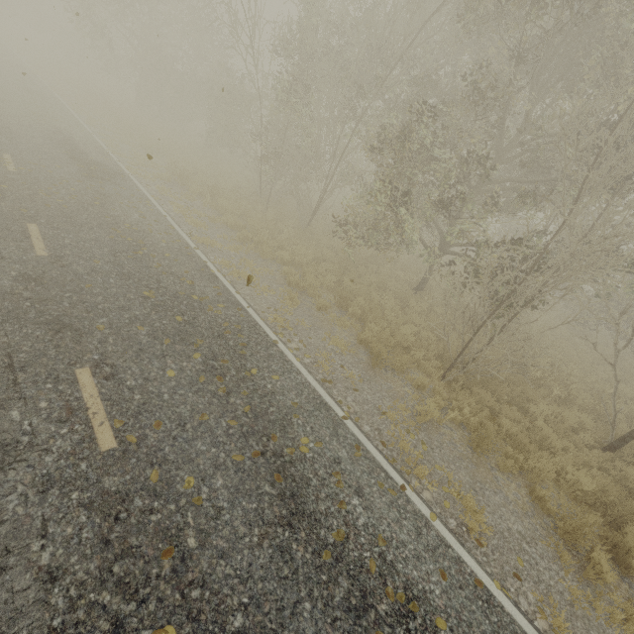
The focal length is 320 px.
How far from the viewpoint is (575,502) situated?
6.82m

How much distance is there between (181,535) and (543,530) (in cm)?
622

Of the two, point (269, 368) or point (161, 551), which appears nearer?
point (161, 551)

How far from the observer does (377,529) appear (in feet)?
14.6

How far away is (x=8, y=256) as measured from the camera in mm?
6203

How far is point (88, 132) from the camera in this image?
15.6 meters

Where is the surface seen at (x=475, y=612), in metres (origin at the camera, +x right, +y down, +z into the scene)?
(2.03, 3.77, 4.04)

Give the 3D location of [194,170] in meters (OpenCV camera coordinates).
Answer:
(-6.66, -7.95, 17.25)

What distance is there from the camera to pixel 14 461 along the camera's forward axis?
3.54m

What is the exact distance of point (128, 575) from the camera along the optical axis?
10.2 feet

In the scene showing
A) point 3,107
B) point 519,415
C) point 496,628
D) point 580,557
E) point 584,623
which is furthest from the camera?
point 3,107

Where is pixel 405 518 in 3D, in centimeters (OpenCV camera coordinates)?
(133, 303, 477)

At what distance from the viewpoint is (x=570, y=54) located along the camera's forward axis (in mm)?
9898

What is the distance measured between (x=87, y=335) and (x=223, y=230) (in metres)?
7.55

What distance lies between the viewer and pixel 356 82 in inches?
495

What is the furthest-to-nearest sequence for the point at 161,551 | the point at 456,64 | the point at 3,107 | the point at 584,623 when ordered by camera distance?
1. the point at 3,107
2. the point at 456,64
3. the point at 584,623
4. the point at 161,551

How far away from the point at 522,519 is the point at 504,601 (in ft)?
6.26

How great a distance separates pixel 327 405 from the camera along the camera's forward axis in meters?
6.14

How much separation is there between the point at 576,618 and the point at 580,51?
13.2m

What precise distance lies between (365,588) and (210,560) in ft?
6.09

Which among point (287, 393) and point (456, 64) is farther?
point (456, 64)
